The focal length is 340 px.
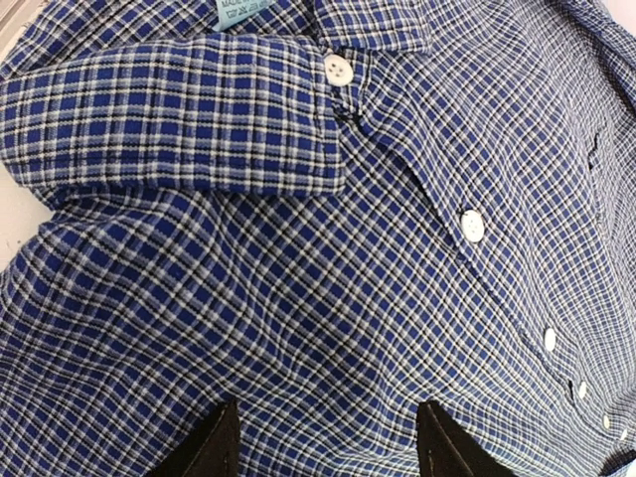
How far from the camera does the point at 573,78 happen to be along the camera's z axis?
0.531 feet

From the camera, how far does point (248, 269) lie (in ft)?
0.28

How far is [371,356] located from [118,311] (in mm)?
69

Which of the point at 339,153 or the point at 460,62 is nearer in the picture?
the point at 339,153

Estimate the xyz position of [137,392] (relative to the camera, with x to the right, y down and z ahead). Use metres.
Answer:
(-0.048, 0.038, 0.072)

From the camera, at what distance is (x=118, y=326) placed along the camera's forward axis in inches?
2.60

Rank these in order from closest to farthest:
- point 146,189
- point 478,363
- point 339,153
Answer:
point 146,189
point 339,153
point 478,363

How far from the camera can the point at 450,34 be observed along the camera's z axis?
0.11 m

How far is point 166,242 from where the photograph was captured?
6.6 cm

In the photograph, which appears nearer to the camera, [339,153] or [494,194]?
[339,153]

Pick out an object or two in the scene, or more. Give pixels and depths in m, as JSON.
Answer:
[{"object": "pale button", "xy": [338, 70], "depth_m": 0.092}, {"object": "collar", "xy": [179, 119], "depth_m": 0.068}]

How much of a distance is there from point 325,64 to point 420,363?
0.329ft

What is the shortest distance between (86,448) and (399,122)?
0.13 metres

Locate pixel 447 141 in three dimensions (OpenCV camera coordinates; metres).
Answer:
(0.043, -0.037, 0.109)

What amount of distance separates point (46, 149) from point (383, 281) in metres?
0.10

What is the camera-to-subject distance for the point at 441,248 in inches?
4.25

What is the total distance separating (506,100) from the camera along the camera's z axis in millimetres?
116

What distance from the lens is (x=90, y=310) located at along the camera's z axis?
0.200 ft
